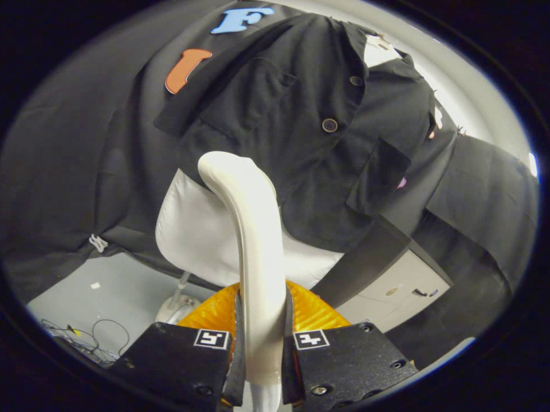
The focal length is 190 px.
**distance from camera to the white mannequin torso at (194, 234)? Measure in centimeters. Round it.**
Approximately 29 cm.

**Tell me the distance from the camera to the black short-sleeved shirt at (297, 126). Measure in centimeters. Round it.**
Approximately 24 cm.

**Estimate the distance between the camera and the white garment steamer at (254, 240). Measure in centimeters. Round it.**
Approximately 12 cm.

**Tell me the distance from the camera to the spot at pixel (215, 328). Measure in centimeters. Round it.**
Approximately 7 cm.

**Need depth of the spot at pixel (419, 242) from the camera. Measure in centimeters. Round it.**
Approximately 89 cm.

